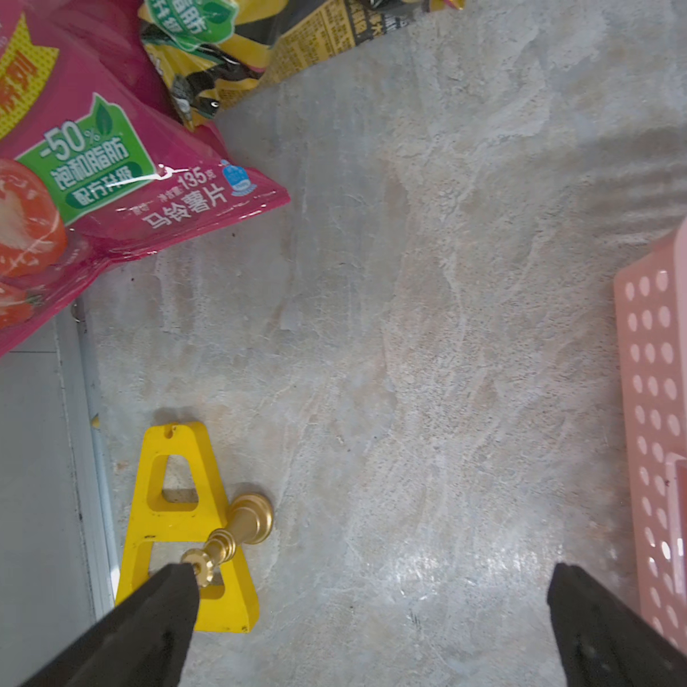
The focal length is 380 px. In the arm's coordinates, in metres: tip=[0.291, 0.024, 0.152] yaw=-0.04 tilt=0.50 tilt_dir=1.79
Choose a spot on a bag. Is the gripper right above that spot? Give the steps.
Bag: pixel (39, 180)
Where the gripper would land: (407, 445)
Offset right in the image: about -0.173 m
Offset up in the image: about 0.133 m
Image right, in the arm's axes = (cos(yaw), sin(yaw)) = (cos(-0.04), sin(-0.04)) = (0.999, -0.040)
Image up, in the arm's axes = (-sin(yaw), cos(yaw)) = (0.040, 0.999)
Move = offset right * image right + offset up * image up = -0.173 * (0.999, -0.040) + 0.133 * (0.040, 0.999) = (-0.168, 0.140) m
Target = tip + move = (0.291, 0.024) + (-0.168, 0.140) = (0.123, 0.164) m
Length of the move = sqrt((-0.168)^2 + 0.140^2) = 0.219 m
Lined up (within 0.02 m)? 0.219 >= 0.02, so no
